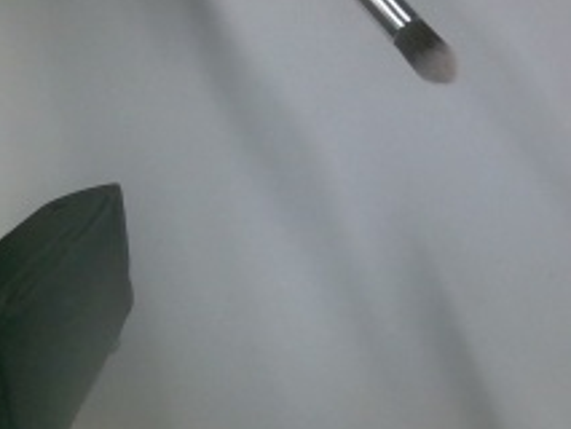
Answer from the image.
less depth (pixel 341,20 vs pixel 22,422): pixel 22,422
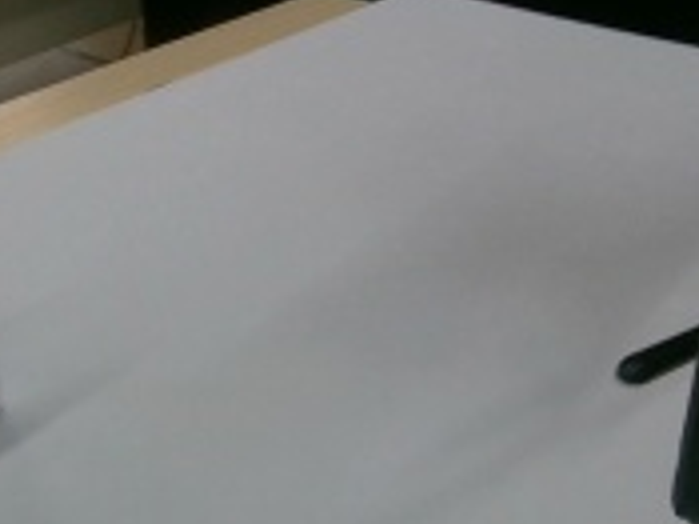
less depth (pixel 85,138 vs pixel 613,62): pixel 85,138
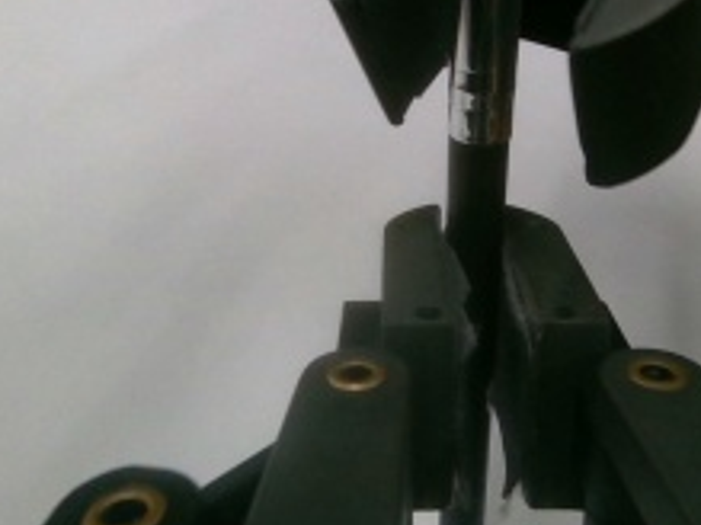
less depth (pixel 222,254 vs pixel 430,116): pixel 222,254
